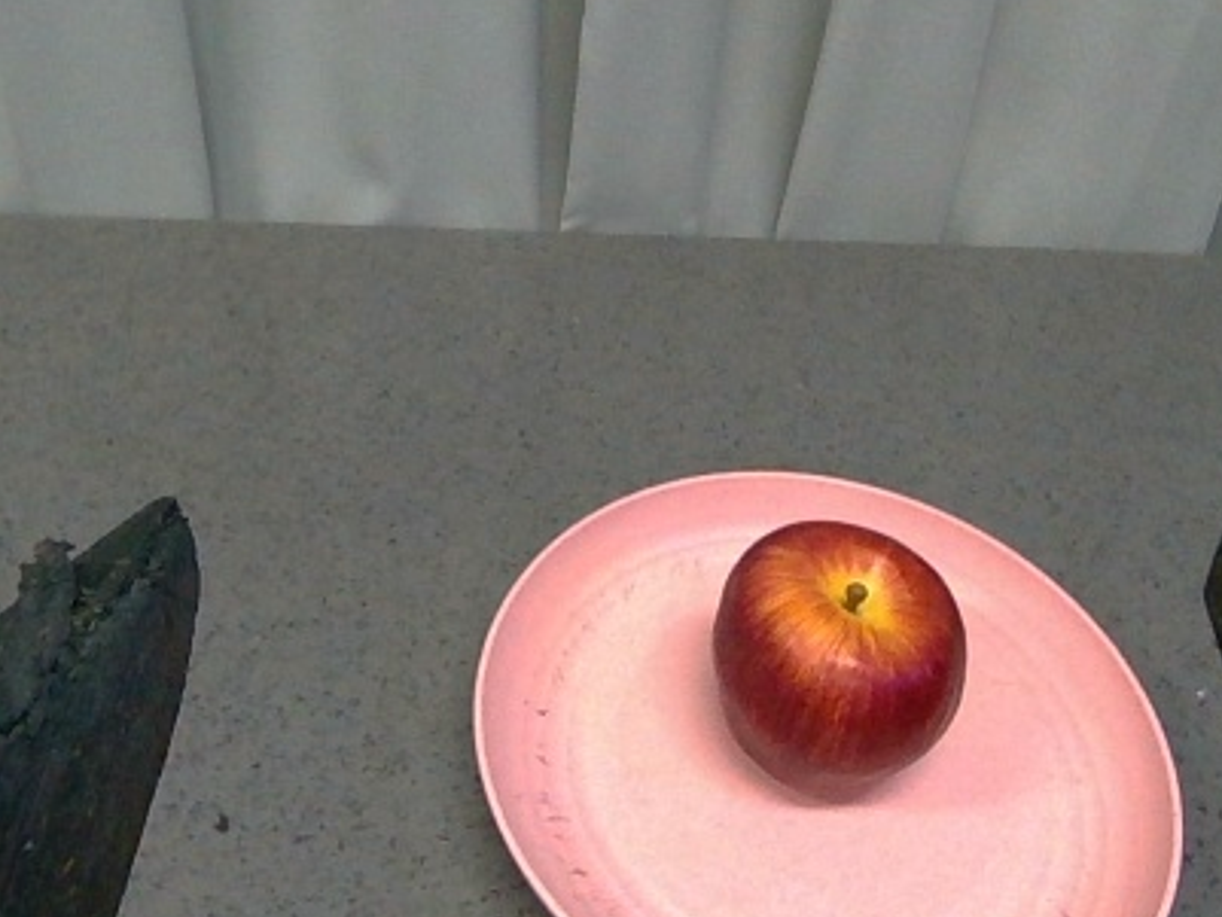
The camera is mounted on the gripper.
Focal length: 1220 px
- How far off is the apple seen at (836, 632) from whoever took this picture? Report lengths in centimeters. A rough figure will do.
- About 36 cm from the camera.
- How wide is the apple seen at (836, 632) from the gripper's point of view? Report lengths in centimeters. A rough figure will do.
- I'd put it at 8 cm.
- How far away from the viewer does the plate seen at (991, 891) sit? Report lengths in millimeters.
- The depth is 368 mm.
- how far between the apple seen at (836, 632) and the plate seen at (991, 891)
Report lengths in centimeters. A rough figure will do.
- That's roughly 9 cm.
